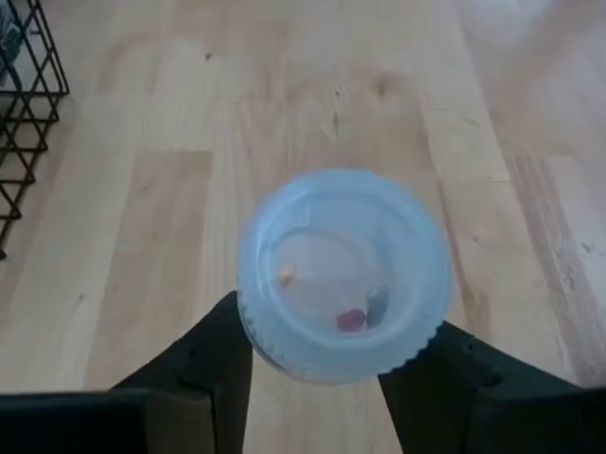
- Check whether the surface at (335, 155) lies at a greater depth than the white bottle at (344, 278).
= Yes
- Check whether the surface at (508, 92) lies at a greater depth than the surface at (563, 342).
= Yes
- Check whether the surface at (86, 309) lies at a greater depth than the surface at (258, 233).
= Yes
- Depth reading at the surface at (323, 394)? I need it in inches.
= 7.5
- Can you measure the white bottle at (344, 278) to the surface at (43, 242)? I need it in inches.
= 8.2
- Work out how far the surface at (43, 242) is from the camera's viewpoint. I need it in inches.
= 8.5
